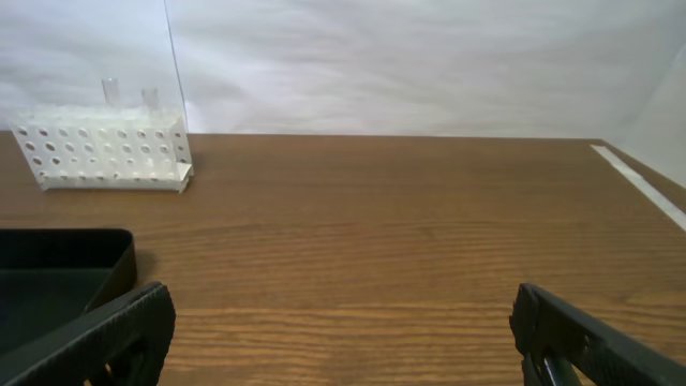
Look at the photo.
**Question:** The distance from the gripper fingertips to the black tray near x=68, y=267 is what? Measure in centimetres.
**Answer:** 34.2 cm.

